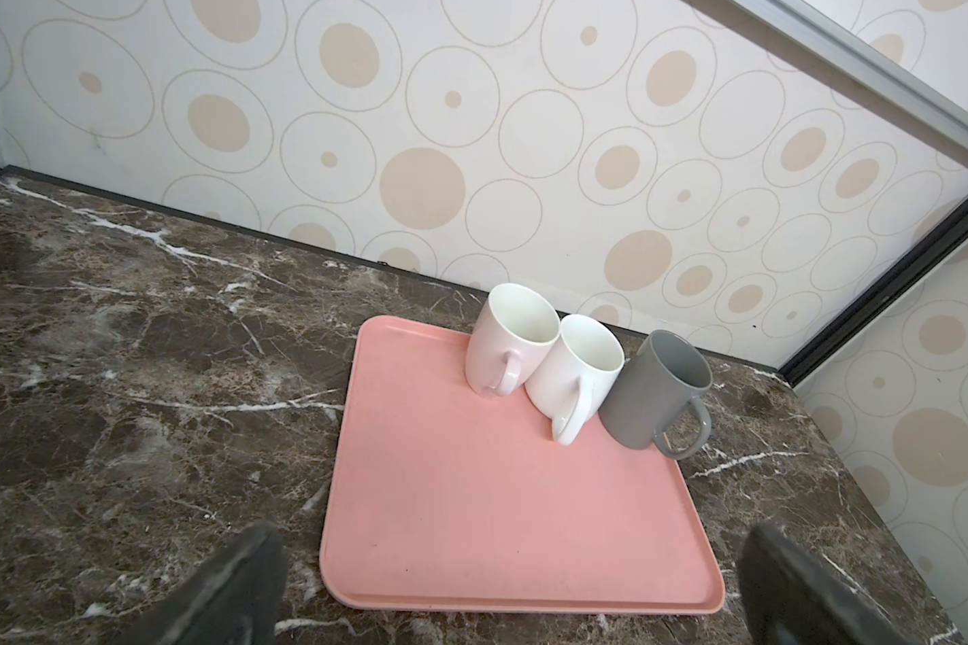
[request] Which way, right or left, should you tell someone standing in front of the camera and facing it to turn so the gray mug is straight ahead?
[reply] left
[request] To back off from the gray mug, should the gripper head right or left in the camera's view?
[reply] left
